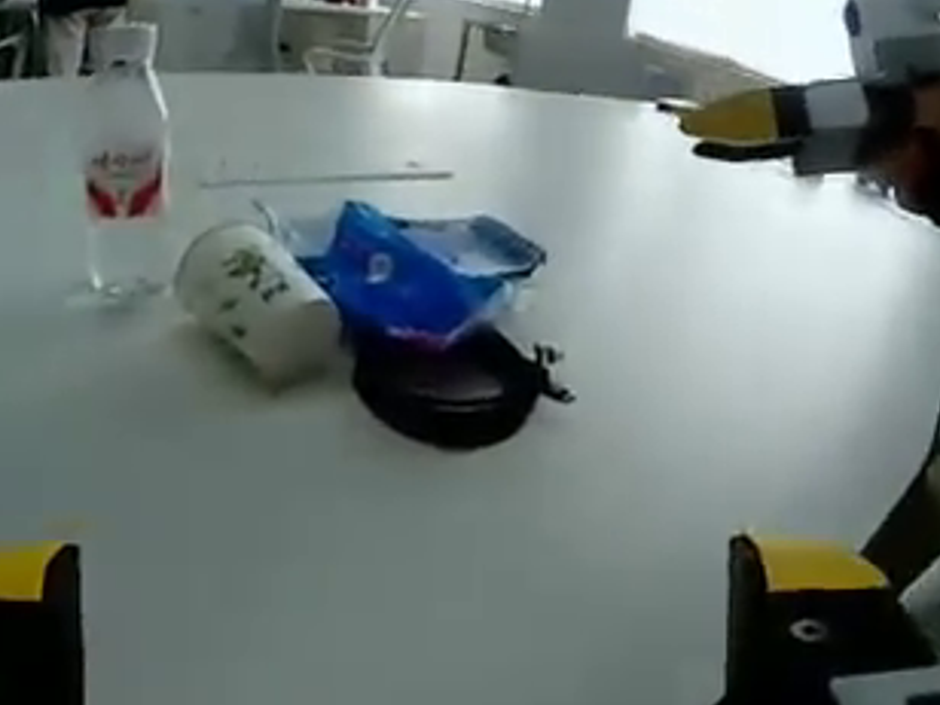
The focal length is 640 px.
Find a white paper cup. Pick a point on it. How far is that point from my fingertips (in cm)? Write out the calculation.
Where the fingertips would meet: pixel (391, 512), depth: about 12.4 cm
White paper cup: pixel (245, 288), depth: about 33.5 cm
Ahead = object depth - fingertip depth = 33.5 - 12.4 = 21.1 cm
Right of the fingertips: about -8.1 cm
Down from the fingertips: about -3.8 cm
Straight-line distance = sqrt(ahead^2 + right^2 + down^2) = sqrt(21.1^2 + (-8.1)^2 + (-3.8)^2) = 22.9 cm
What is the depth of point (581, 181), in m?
0.82
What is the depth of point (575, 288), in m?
0.52
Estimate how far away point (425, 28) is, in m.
3.95
